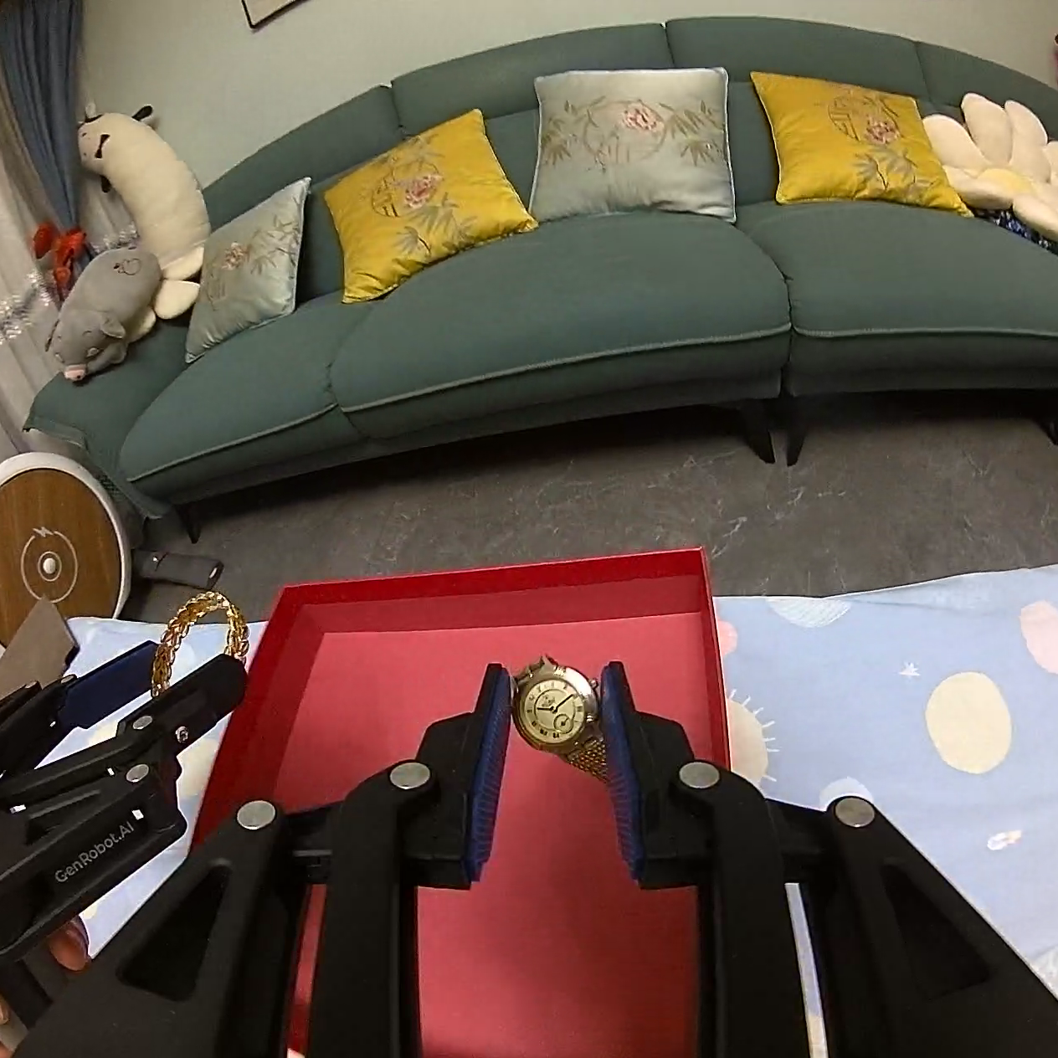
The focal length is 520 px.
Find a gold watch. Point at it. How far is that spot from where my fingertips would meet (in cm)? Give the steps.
Where the fingertips would meet: pixel (557, 684), depth ≈ 12.9 cm
Gold watch: pixel (554, 708), depth ≈ 11.9 cm
Forward = object depth - fingertip depth = 11.9 - 12.9 = -1.0 cm
Right of the fingertips ≈ -0.1 cm
Down from the fingertips ≈ 0.3 cm
Distance = √(forward² + right² + down²) = √((-1.0)² + (-0.1)² + 0.3²) = 1.0 cm
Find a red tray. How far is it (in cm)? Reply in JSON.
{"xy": [559, 973], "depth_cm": 15.4}
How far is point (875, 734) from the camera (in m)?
0.187
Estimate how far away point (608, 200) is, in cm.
83.6
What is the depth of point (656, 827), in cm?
7.0
